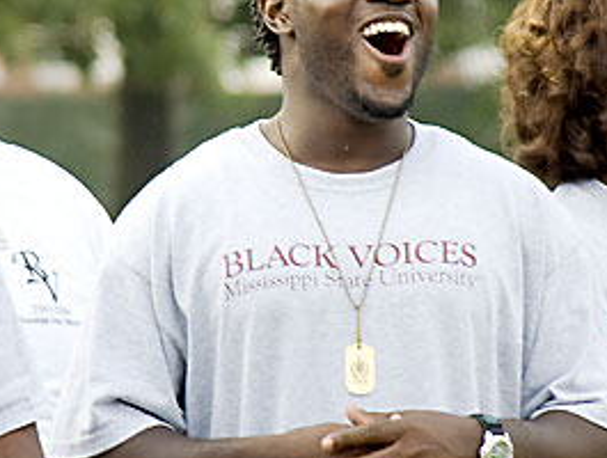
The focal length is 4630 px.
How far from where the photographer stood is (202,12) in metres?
40.5

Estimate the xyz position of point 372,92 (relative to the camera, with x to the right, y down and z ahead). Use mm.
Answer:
(114, -226, 7700)

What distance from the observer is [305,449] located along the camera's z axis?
23.5 ft

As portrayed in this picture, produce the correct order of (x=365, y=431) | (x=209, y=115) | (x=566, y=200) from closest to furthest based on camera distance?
(x=365, y=431) < (x=566, y=200) < (x=209, y=115)

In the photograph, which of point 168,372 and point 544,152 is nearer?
point 168,372

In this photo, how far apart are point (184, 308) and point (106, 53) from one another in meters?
37.2

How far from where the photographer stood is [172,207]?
302 inches

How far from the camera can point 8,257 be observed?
367 inches

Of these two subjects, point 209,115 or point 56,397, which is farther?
point 209,115

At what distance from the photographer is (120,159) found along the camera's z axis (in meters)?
47.2

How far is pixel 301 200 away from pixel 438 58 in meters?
38.6

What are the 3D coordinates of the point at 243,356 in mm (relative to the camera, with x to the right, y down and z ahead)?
(-95, 204, 7431)

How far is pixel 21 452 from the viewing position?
7246mm

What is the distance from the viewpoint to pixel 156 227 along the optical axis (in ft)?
25.1

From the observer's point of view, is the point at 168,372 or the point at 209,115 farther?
the point at 209,115

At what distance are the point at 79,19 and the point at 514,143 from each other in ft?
99.4

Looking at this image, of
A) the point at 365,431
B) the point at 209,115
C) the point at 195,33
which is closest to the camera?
the point at 365,431

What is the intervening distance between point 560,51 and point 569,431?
5.58ft

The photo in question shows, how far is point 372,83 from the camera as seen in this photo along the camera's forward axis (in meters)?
7.70

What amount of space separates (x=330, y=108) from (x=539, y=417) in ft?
2.12

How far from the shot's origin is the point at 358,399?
7347 millimetres

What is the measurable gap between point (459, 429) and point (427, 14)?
3.08 feet

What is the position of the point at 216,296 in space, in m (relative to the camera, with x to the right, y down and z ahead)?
(-0.14, 0.11, 7.46)
